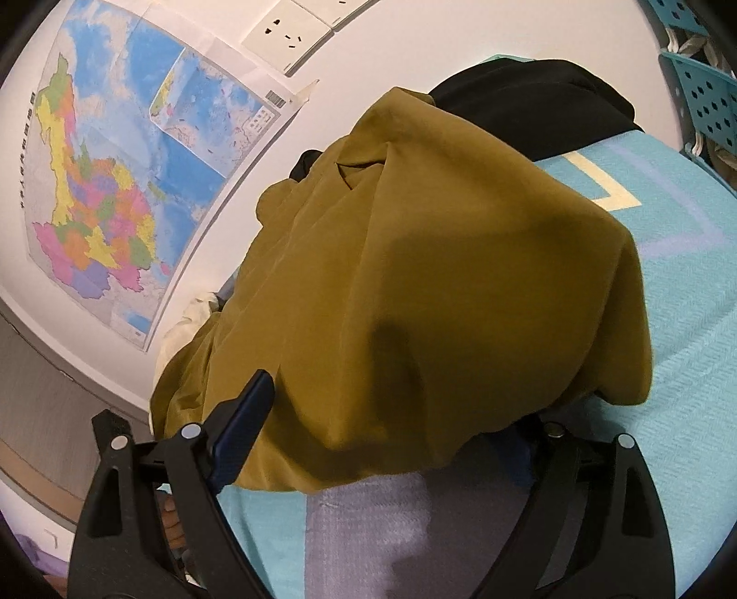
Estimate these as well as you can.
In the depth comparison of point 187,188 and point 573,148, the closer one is point 573,148.
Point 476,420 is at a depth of 77mm.
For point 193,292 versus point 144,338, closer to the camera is point 193,292.
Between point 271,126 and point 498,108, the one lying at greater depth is point 271,126.
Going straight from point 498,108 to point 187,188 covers 440mm.
